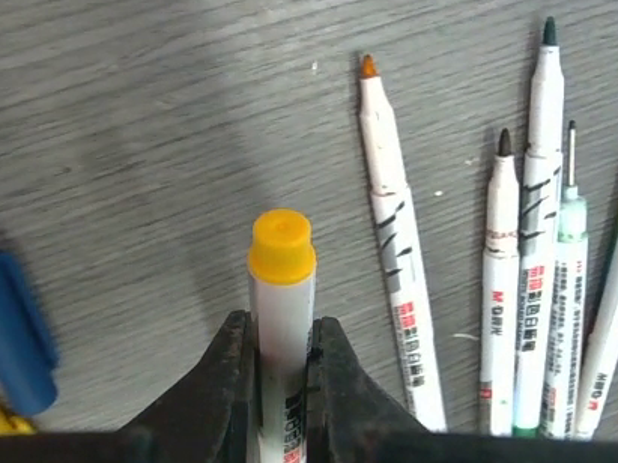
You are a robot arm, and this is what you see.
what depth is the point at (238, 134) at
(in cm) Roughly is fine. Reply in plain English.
I'd estimate 15 centimeters.
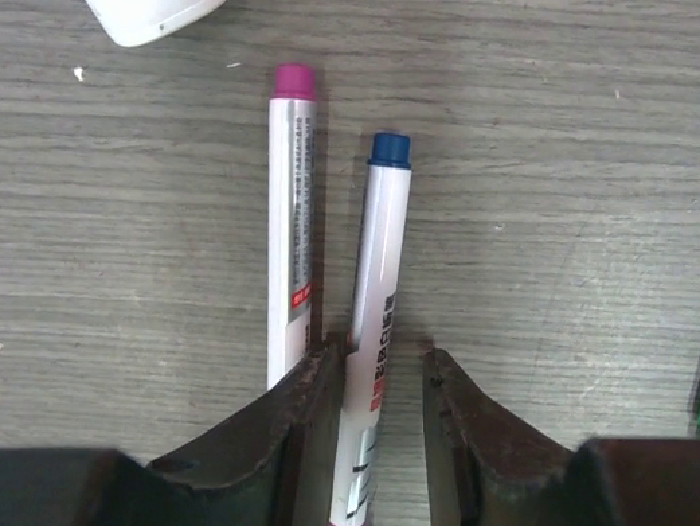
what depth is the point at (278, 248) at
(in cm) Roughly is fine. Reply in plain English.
I'd estimate 14 centimeters.
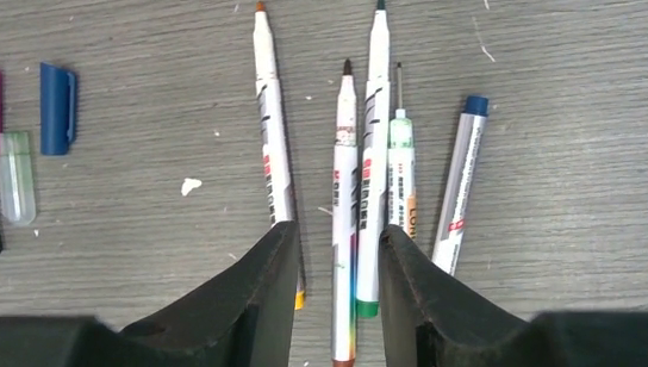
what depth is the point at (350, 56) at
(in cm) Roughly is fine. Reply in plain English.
I'd estimate 22 centimeters.
